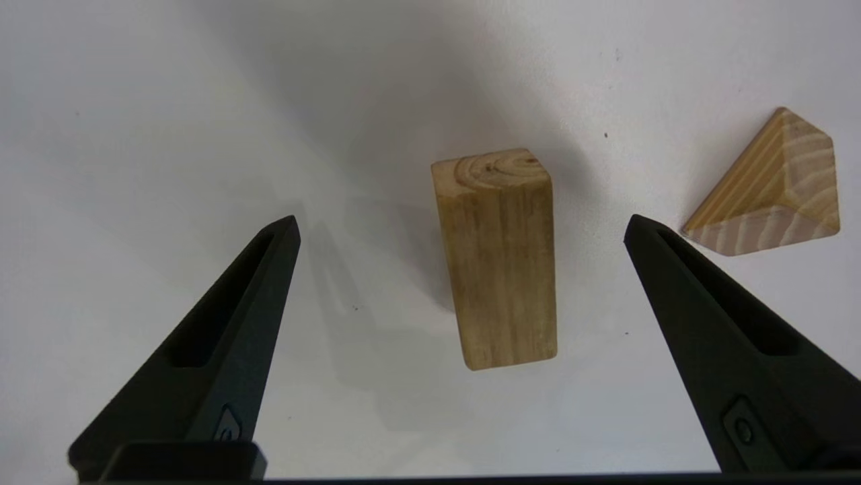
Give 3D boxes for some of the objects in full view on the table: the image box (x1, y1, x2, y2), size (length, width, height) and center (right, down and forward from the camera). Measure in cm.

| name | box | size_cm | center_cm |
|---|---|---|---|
| rectangular wooden block | [432, 149, 557, 370] | [6.2, 3.1, 3.0] | [2.0, 0.5, 13.7] |

